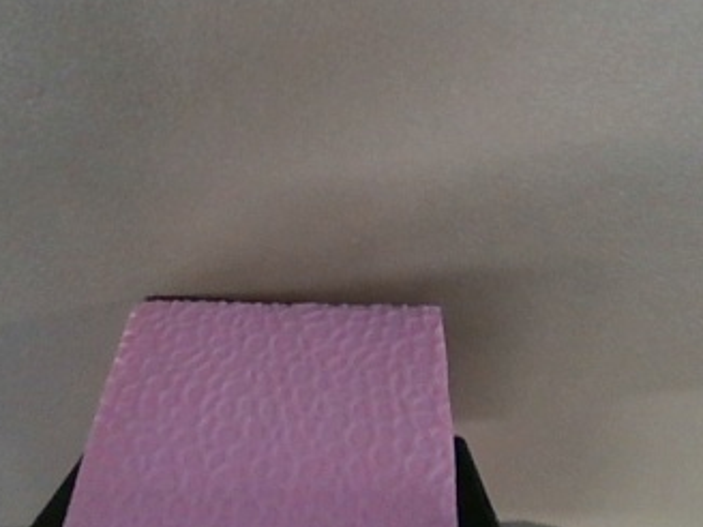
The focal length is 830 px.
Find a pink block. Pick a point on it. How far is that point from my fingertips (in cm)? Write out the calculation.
Where the fingertips would meet: pixel (278, 470), depth: about 16.4 cm
Pink block: pixel (268, 453), depth: about 12.7 cm
Forward = object depth - fingertip depth = 12.7 - 16.4 = -3.7 cm
Right of the fingertips: about 0.1 cm
Down from the fingertips: about -1.6 cm
Total distance = sqrt(forward^2 + right^2 + down^2) = sqrt((-3.7)^2 + 0.1^2 + (-1.6)^2) = 4.0 cm
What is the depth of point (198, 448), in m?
0.13
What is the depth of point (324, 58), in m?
0.13
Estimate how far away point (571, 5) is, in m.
0.12
